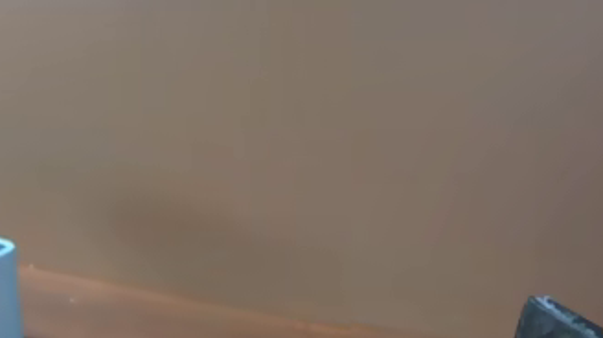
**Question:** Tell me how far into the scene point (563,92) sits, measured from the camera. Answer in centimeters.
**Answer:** Roughly 56.9 cm

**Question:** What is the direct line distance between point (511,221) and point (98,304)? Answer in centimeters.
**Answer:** Roughly 44.5 cm

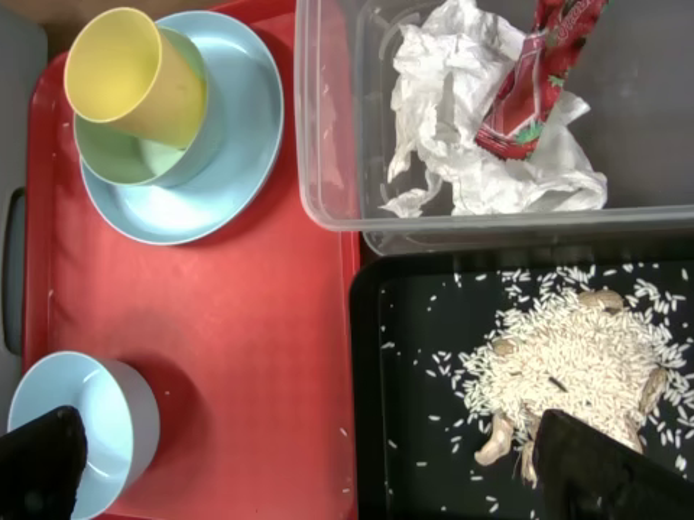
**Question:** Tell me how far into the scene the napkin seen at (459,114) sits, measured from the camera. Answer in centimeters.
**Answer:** Roughly 27.0 cm

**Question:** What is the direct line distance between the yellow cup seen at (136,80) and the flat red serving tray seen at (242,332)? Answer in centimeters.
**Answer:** Roughly 18.9 cm

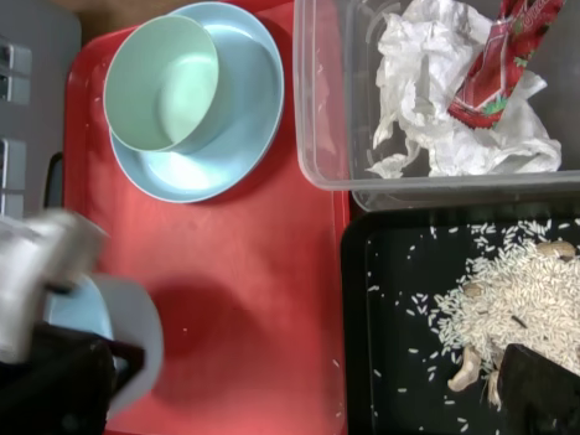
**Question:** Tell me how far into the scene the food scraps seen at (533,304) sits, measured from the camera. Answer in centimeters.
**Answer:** Roughly 26.2 cm

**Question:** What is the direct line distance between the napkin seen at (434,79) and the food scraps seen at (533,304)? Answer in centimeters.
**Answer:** Roughly 16.4 cm

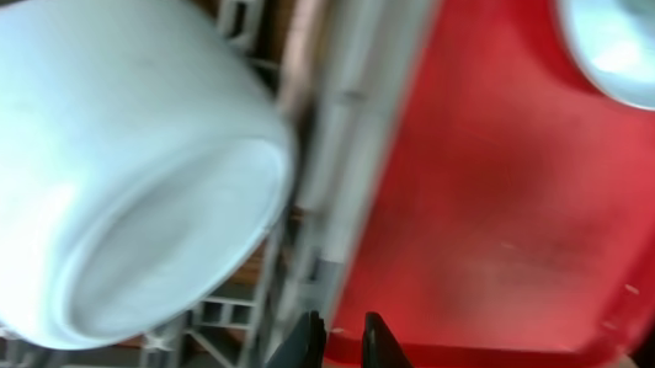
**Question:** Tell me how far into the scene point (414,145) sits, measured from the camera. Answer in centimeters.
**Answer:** Roughly 24.1 cm

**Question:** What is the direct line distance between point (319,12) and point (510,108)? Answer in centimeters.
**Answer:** Roughly 13.5 cm

